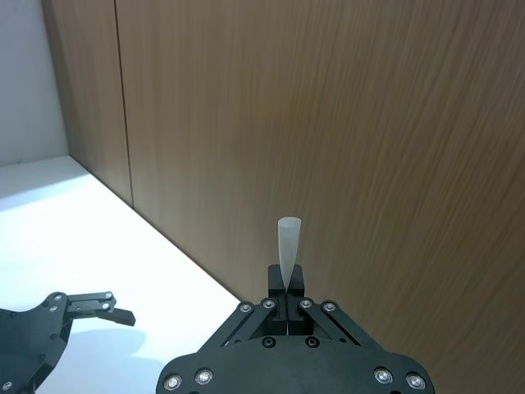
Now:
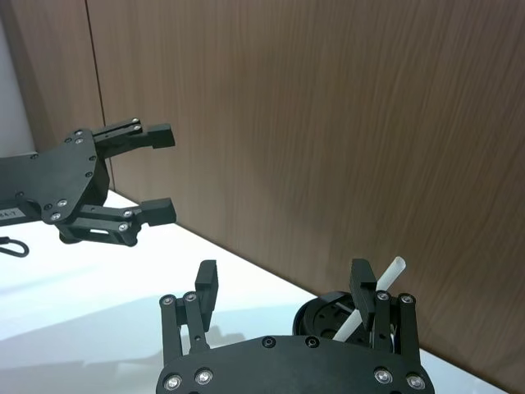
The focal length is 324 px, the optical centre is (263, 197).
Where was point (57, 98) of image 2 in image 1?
[89, 115]
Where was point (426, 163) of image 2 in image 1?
[414, 266]
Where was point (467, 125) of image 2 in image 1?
[457, 243]
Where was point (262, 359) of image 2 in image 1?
on the gripper
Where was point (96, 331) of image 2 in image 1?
[91, 363]
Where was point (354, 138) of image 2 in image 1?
[348, 224]
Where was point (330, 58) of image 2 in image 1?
[331, 146]
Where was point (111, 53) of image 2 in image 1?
[137, 89]
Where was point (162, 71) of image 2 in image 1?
[179, 116]
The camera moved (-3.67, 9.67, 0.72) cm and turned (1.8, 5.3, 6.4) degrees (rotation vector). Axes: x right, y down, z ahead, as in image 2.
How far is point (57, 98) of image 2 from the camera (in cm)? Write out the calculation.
Match in image 1: (89, 115)
Lens distortion: small
Corrected for the turn = (89, 115) rotated by (-1.8, -5.3, -6.4) degrees = (42, 144)
Parallax in y = 144 - 98 = 46 px
Pixels from centre = 144 - 197 = -53 px
Depth = (focal length × move down - pixels from centre × move ahead) / parallax = (324 × 9.67 - (-53) × 0.72) / 46 = (3133.08 - (-38.16)) / 46 = 3171.24 / 46 = 68.9 cm
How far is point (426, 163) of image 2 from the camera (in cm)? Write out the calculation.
Match in image 1: (414, 266)
Lens distortion: small
Corrected for the turn = (414, 266) rotated by (-1.8, -5.3, -6.4) degrees = (387, 259)
Parallax in y = 259 - 163 = 96 px
Pixels from centre = 259 - 197 = 62 px
Depth = (focal length × move down - pixels from centre × move ahead) / parallax = (324 × 9.67 - 62 × 0.72) / 96 = (3133.08 - 44.64) / 96 = 3088.44 / 96 = 32.2 cm
